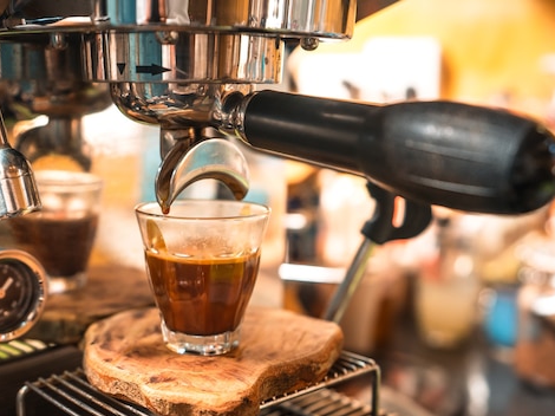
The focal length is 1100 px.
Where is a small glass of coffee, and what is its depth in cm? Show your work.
Position in the image: (202, 268)
Opposite edges: (200, 353), (204, 200)
Span in pixels = sqrt((204 - 200)^2 + (353 - 200)^2) = 153 px
Real span ≈ 7.0 cm
Depth = focal length * real span / span in pixels = 1100 * 7.0 / 153 = 50.3 cm
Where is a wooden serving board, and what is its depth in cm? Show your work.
Position in the image: (210, 378)
Opposite edges: (85, 369), (335, 359)
Span in pixels = sqrt((335 - 85)^2 + (369 - 359)^2) = 250 px
Real span ≈ 11.2 cm
Depth = focal length * real span / span in pixels = 1100 * 11.2 / 250 = 49.3 cm
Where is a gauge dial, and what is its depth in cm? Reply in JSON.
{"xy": [0, 294], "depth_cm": 52.6}
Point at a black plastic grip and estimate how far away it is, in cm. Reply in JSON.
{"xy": [416, 148], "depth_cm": 38.2}
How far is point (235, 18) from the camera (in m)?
0.428
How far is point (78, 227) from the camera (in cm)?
55.5
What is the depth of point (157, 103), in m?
0.457
